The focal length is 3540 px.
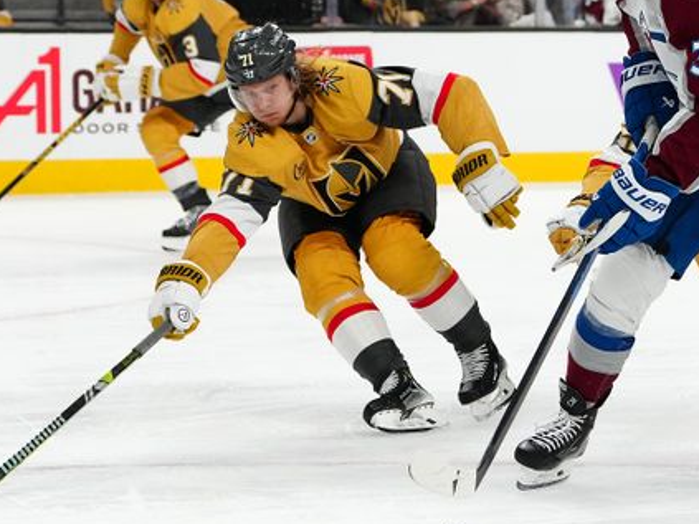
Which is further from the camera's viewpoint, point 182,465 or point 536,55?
point 536,55

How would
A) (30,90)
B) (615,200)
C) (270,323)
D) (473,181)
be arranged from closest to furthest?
1. (615,200)
2. (473,181)
3. (270,323)
4. (30,90)

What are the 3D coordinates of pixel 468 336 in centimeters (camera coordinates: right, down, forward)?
(24, 15, 725)

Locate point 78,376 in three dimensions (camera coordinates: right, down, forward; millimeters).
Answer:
(-631, 266, 8283)

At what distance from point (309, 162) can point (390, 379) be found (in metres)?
0.45

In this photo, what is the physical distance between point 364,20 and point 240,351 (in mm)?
7987

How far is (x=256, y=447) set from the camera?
6.81 meters

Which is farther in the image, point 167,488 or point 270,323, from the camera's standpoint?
point 270,323

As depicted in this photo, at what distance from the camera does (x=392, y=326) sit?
31.1 feet

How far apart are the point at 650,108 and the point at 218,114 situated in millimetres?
6866

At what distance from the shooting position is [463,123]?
691 cm

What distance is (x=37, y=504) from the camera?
19.4 ft

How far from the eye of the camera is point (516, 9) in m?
16.9

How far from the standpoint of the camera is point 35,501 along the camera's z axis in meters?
5.97

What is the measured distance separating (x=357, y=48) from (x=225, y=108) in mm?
3730

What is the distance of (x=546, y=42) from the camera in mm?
16853

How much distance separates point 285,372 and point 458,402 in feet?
2.79

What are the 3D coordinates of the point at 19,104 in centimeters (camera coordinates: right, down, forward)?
(-148, -70, 1585)

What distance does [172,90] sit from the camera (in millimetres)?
12695

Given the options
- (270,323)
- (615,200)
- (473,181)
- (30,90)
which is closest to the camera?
(615,200)

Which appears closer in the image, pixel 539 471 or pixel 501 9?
pixel 539 471

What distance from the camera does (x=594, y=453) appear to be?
6.56 meters

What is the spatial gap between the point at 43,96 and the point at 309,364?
7.65m
